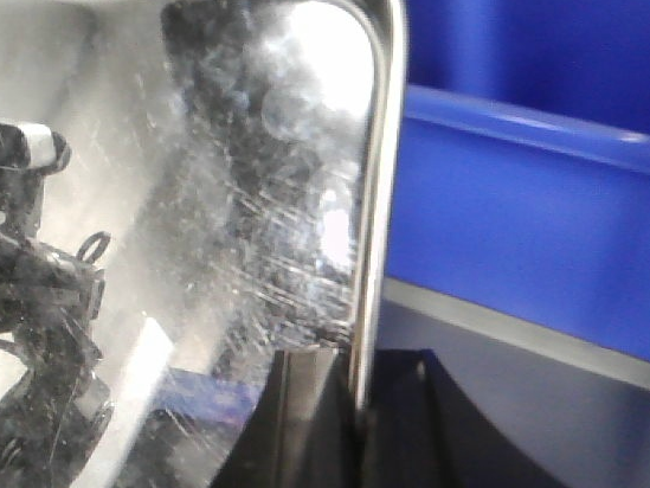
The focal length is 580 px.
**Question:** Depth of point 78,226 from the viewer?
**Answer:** Roughly 17.6 cm from the viewpoint.

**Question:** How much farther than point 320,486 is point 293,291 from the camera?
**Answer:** That's about 6.5 cm.

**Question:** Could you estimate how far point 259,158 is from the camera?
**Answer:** I'd say 14.9 cm.

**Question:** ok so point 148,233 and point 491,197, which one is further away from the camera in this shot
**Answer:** Point 491,197 is farther.

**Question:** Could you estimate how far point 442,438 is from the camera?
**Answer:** Approximately 8.3 cm.

